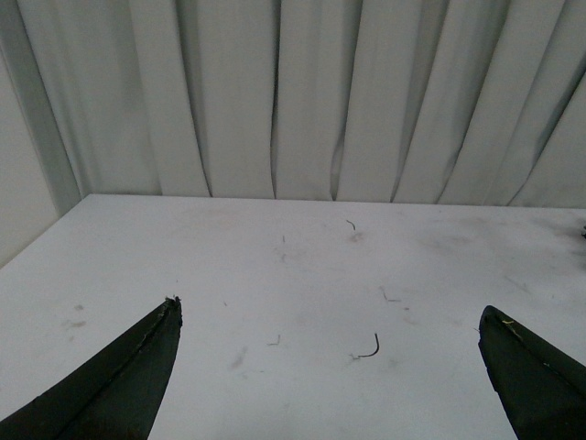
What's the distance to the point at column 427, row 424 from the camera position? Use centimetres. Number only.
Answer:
34
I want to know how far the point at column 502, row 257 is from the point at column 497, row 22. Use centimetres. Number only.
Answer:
35
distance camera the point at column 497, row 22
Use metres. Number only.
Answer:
0.53
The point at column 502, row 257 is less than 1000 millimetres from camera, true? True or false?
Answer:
True
